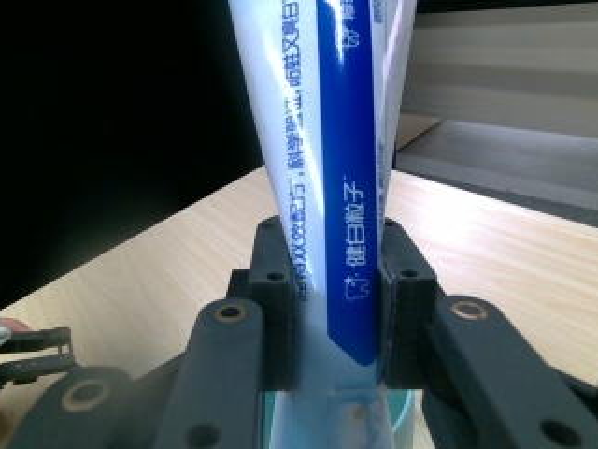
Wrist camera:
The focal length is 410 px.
- For the log: distance between the surface at x=367, y=204 and the surface at x=165, y=309 (cm)? Round it. Just the number.
= 37
- Which sits closer to the camera, the surface at x=542, y=57 or the surface at x=367, y=204, in this frame?
= surface at x=367, y=204
- Quick one: depth of the surface at x=165, y=309 (cm)? Round it. Just the number.
= 41
